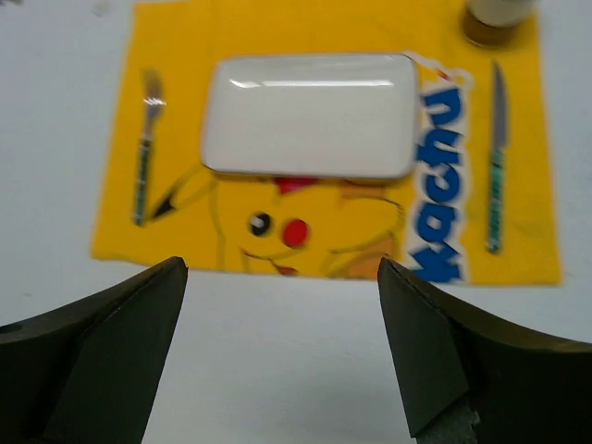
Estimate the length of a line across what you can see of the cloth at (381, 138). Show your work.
Physical size ~ 55.2 cm
Edge pixels: (114, 127), (547, 145)
Apparent size = sqrt((547 - 114)**2 + (145 - 127)**2) = 433 px
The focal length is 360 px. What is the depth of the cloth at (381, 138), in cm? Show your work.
Distance = focal length * physical size / apparent size = 360 * 55.2 / 433 = 45.9 cm
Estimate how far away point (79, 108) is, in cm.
52.3
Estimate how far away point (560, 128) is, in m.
0.407
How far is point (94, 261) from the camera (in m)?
0.474
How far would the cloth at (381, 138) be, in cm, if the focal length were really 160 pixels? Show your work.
Distance = focal length * physical size / apparent size = 160 * 55.2 / 433 = 20.4 cm
